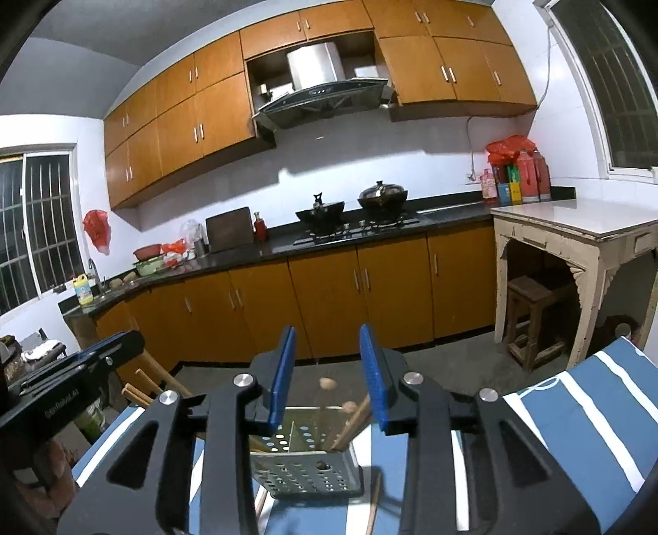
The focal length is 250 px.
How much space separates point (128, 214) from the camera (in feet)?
6.38

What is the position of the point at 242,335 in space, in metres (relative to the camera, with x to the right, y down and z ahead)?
(-0.568, 0.447, 1.567)

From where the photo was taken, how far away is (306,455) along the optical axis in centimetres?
19.1

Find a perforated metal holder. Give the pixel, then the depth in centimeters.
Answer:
(304, 469), 20.4 centimeters

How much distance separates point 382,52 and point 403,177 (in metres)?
0.93

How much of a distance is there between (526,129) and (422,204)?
3.853 ft

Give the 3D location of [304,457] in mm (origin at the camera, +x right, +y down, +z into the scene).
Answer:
(-23, 182, 192)

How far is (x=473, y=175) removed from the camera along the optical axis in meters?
1.63

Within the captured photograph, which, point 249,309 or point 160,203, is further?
point 160,203

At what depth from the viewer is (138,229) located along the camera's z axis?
208.2 centimetres

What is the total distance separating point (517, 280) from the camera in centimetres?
104.1

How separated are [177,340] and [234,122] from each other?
1657 mm

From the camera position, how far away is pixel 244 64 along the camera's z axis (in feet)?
4.14

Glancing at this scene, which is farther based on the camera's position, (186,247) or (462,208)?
(186,247)

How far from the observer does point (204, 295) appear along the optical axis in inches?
59.61

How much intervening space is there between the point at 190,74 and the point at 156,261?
160.1cm

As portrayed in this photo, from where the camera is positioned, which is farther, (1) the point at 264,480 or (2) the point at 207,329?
(2) the point at 207,329

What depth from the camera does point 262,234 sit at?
1.89 metres
